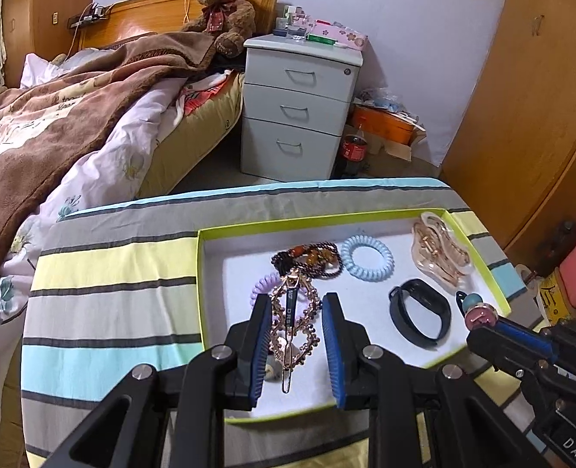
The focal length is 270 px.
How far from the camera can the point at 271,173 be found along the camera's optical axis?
43.64 inches

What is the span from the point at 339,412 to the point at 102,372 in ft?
0.593

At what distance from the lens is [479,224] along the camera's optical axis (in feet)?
1.075

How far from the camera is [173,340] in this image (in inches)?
6.95

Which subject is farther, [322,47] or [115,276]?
[322,47]

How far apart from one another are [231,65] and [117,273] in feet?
3.078

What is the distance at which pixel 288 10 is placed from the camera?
909mm

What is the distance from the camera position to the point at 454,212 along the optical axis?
33.4 cm

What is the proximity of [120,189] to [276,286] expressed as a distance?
1.261 ft

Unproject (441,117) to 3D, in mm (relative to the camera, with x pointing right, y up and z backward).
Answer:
(808, 615, -1135)

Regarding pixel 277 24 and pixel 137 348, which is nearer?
pixel 137 348

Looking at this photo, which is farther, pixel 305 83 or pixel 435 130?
pixel 435 130

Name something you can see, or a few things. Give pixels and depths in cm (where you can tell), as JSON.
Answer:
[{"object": "gold beaded hair clip", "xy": [292, 327], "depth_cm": 12.3}, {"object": "lime-green tray", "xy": [480, 265], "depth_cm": 23.3}, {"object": "purple coil hair tie", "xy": [262, 287]}]

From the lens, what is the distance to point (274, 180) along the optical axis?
1131 mm

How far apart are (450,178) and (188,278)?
1.367 metres

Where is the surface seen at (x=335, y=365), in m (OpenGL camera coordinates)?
(0.015, -0.043, -0.077)

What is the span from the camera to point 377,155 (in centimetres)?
112.5

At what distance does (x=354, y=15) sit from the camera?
901mm
